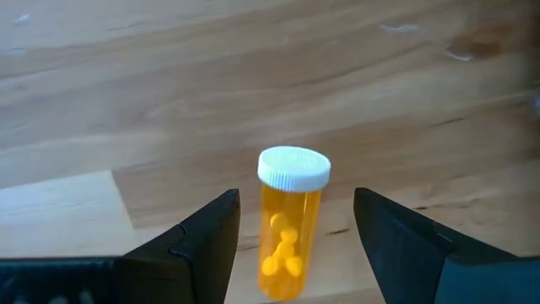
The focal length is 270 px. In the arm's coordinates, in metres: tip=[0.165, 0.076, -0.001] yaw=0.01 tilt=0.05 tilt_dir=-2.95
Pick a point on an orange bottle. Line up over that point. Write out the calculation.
Orange bottle: pixel (293, 171)
Going straight down, the gripper lands at: (301, 195)
Error right in the picture ≈ -0.004 m
Error up in the picture ≈ 0.016 m
Picture right, in the arm's axes = (cos(yaw), sin(yaw)) = (cos(0.01), sin(0.01)) = (1.000, 0.010)
Picture up, in the arm's axes = (-sin(yaw), cos(yaw)) = (-0.010, 1.000)
Move = error right × picture right + error up × picture up = -0.004 × (1.000, 0.010) + 0.016 × (-0.010, 1.000) = (-0.004, 0.016) m
Goal = tip + move = (0.165, 0.076) + (-0.004, 0.016) = (0.161, 0.092) m
Distance to move = √((-0.004)² + 0.016²) = 0.016 m
Lined up before the move (within 0.02 m)? 0.016 < 0.02, so yes
